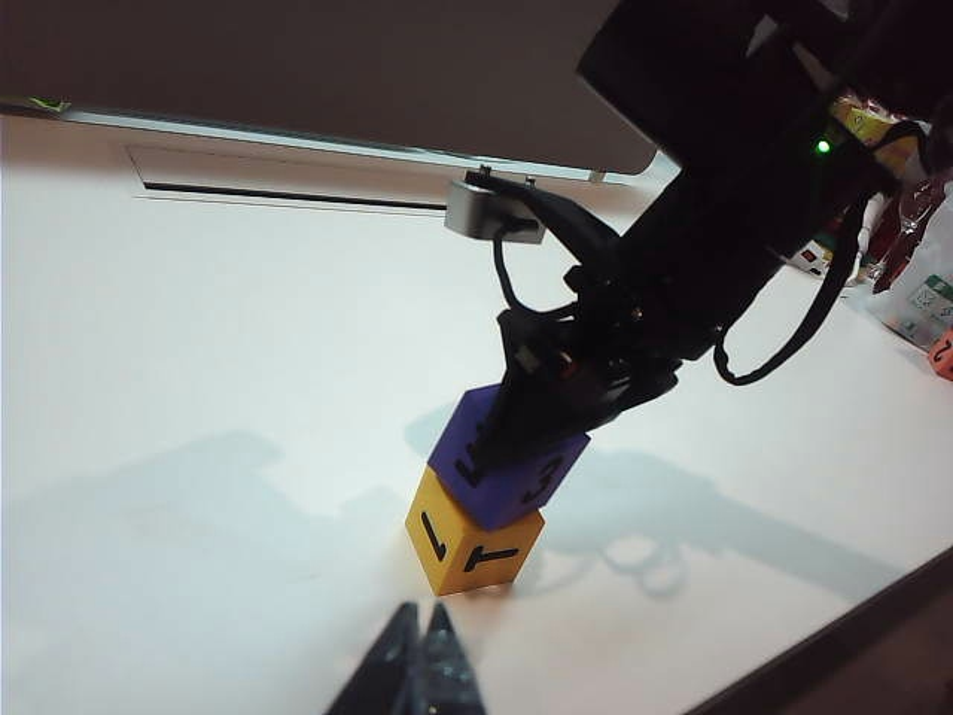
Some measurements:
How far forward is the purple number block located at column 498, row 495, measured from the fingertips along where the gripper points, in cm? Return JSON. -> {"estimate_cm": 19.2}
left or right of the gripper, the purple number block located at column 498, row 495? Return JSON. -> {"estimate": "right"}
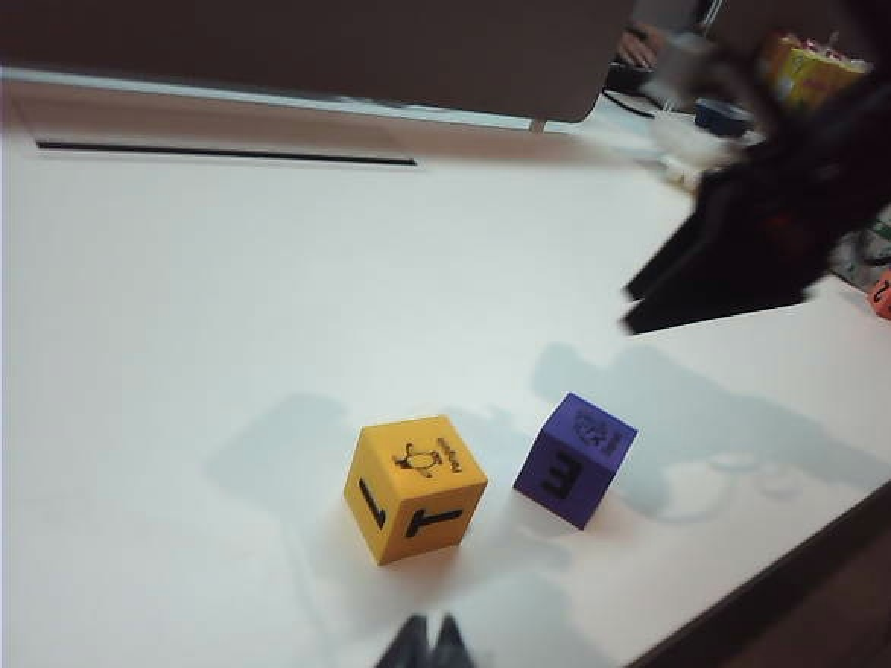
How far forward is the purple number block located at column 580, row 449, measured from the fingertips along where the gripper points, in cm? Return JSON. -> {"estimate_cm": 26.2}
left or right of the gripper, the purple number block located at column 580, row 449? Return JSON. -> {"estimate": "right"}
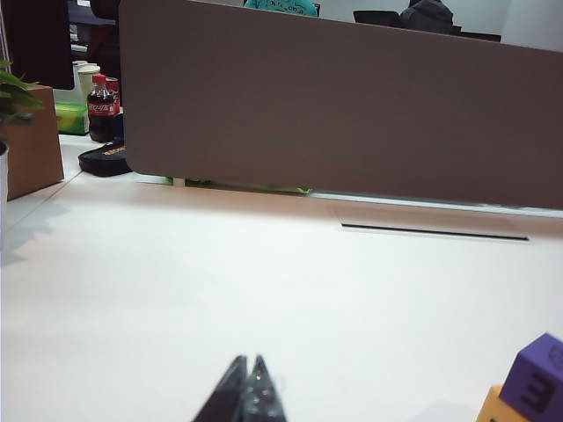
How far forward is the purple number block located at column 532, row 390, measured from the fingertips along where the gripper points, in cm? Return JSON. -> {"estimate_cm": 14.5}
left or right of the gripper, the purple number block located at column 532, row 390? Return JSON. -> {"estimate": "right"}
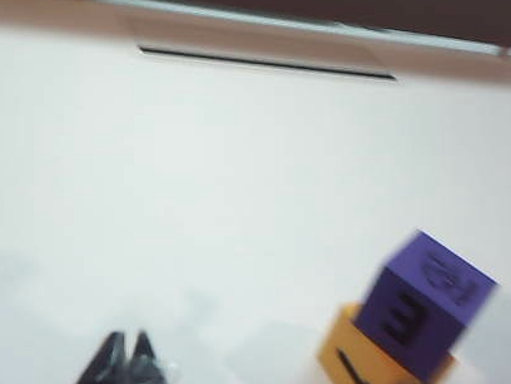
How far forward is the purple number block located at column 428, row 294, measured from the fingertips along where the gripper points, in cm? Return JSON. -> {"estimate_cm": 16.4}
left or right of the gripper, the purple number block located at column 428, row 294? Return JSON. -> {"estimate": "right"}
